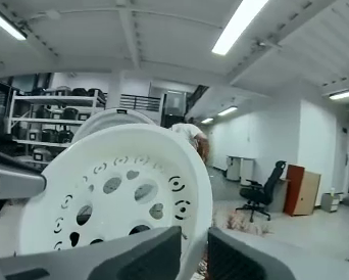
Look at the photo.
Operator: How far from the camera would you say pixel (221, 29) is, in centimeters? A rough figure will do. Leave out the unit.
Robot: 189
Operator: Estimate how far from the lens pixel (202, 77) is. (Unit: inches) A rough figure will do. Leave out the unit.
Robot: 127
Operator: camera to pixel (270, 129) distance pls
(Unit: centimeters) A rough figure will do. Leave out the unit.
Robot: 328
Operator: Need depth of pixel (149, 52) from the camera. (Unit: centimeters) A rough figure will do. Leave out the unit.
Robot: 279
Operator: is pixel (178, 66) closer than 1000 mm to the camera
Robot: No.
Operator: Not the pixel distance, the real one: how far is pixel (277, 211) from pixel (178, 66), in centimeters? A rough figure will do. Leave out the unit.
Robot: 363
